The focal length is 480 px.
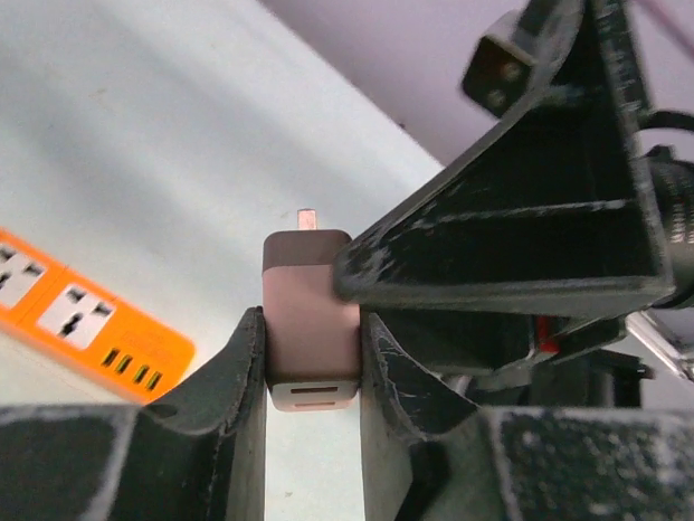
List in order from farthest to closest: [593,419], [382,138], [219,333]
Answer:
[382,138]
[219,333]
[593,419]

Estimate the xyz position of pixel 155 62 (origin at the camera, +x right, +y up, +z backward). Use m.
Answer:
(-0.181, 0.187, -0.446)

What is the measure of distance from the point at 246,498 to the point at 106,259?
12.47 inches

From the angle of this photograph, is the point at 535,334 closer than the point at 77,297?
Yes

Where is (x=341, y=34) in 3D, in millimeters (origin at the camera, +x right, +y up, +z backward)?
(-8, 276, -587)

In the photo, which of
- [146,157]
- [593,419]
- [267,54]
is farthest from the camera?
[267,54]

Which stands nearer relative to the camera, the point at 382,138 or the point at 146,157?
the point at 146,157

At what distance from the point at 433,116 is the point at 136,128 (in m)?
0.36

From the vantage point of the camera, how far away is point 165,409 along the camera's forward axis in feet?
0.25

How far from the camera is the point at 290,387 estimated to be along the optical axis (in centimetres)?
12.6

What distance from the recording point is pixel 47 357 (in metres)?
0.31

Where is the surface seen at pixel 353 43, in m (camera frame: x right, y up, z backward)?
(0.007, 0.266, -0.589)

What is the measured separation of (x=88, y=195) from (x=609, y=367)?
1.333 feet

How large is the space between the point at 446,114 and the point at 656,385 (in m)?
0.39

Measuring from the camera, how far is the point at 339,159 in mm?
508

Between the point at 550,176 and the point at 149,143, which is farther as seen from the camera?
the point at 149,143

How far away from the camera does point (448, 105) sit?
59.3cm

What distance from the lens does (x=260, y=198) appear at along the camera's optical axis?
441 mm

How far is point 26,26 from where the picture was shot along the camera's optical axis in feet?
1.30

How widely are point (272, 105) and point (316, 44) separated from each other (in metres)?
0.14

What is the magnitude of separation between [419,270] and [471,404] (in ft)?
0.17

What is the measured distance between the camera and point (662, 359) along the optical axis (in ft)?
2.07

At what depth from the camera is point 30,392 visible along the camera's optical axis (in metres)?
0.29
